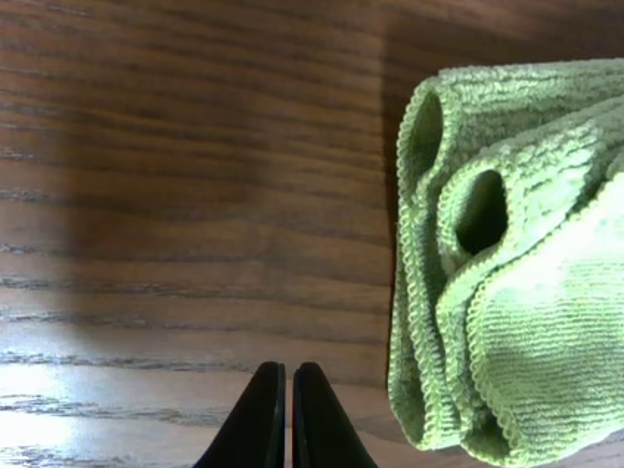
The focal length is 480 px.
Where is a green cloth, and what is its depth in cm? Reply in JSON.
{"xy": [573, 316], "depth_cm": 15.6}
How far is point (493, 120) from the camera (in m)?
0.124
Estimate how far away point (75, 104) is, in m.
0.119
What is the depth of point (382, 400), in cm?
15.6
